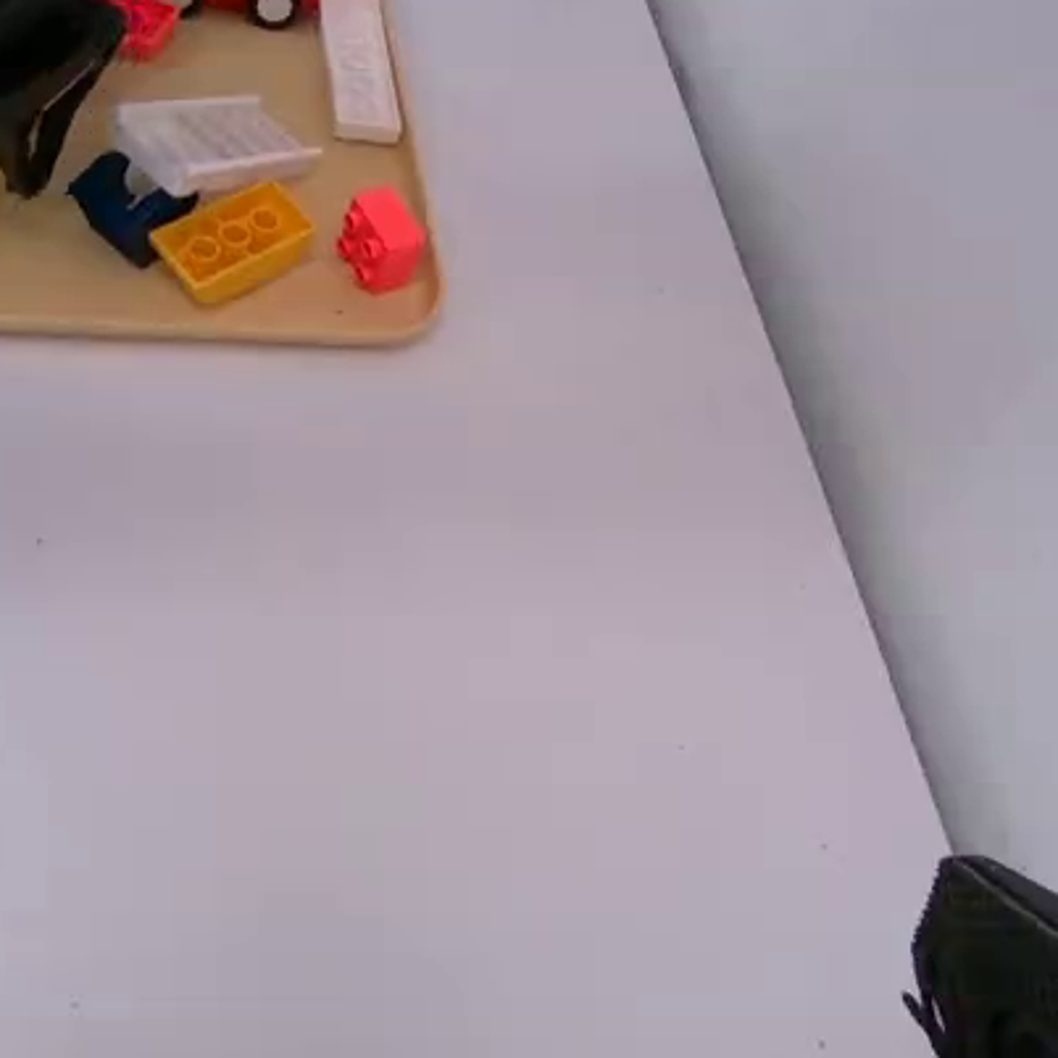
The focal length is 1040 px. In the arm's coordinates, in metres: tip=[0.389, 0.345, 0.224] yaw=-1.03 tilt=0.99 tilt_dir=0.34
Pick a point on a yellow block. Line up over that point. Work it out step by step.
Yellow block: pixel (243, 240)
Going straight down, the gripper lands at: (195, 1056)
Error right in the picture ≈ -0.014 m (measured parallel to the ground, though from here the point appears right of the landing spot)
Error up in the picture ≈ 0.309 m
Picture right, in the arm's axes = (cos(yaw), sin(yaw)) = (cos(-1.03), sin(-1.03)) = (0.515, -0.857)
Picture up, in the arm's axes = (-sin(yaw), cos(yaw)) = (0.857, 0.515)
Move = error right × picture right + error up × picture up = -0.014 × (0.515, -0.857) + 0.309 × (0.857, 0.515) = (0.258, 0.171) m
Goal = tip + move = (0.389, 0.345) + (0.258, 0.171) = (0.647, 0.516) m
Distance to move = √(0.258² + 0.171²) = 0.310 m
Lined up already (within 0.02 m)? 0.310 ≥ 0.02, so no
